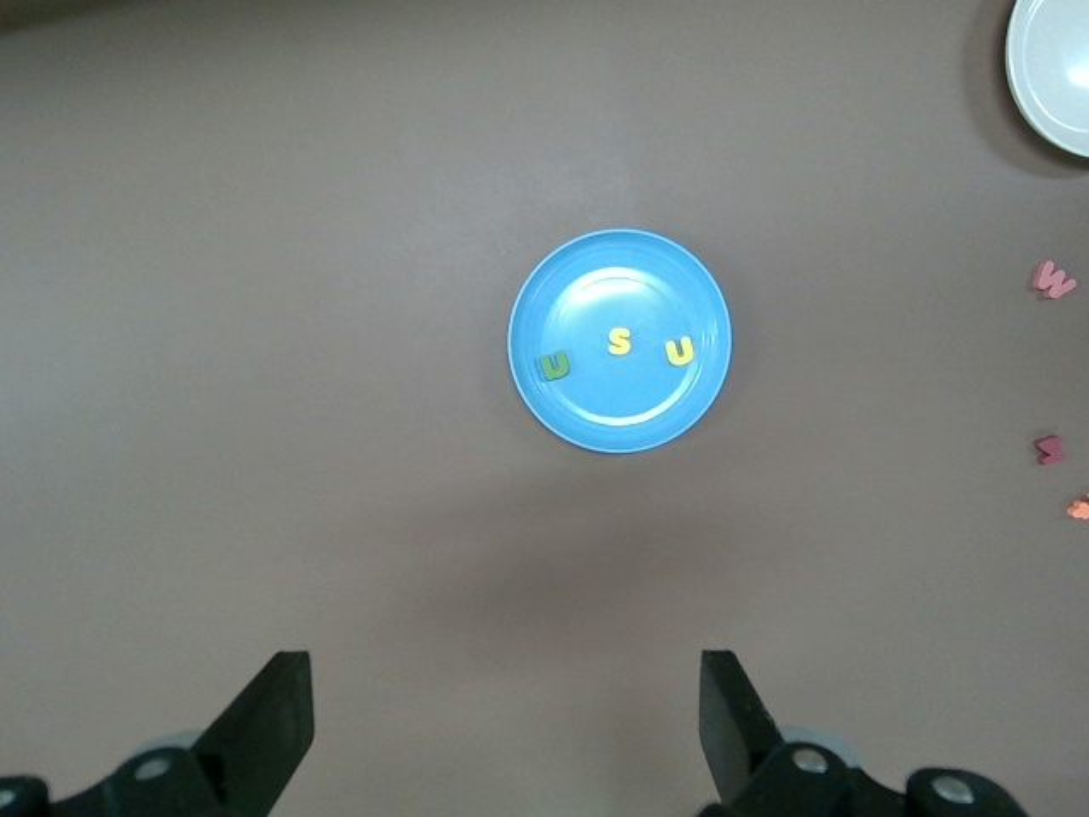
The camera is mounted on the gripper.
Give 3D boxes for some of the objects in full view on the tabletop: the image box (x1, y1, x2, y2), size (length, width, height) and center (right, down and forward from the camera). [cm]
- blue plate: [509, 230, 732, 453]; [19.3, 19.2, 2.0]; [6.8, -6.0, 59.9] cm

